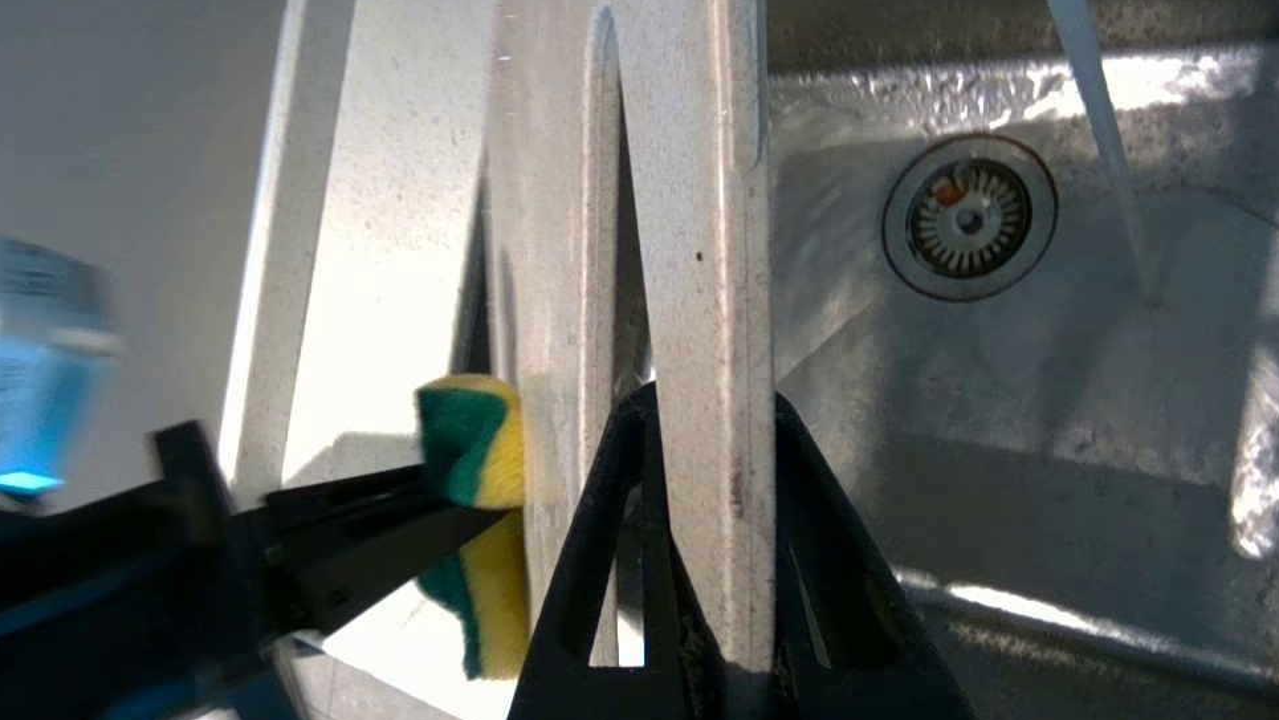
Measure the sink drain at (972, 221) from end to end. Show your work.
Physical size ~ 11.3 cm
Opposite edges: (913, 162), (1025, 274)
Apparent size = sqrt((1025 - 913)**2 + (274 - 162)**2) = 158 px
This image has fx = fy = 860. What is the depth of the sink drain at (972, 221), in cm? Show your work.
Distance from the camera = focal length * physical size / apparent size = 860 * 11.3 / 158 = 61.5 cm
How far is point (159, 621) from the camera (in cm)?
26.1
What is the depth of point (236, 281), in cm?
62.5
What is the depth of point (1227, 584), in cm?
49.5
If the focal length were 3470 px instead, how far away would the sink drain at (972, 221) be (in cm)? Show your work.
Distance from the camera = focal length * physical size / apparent size = 3470 * 11.3 / 158 = 248.2 cm
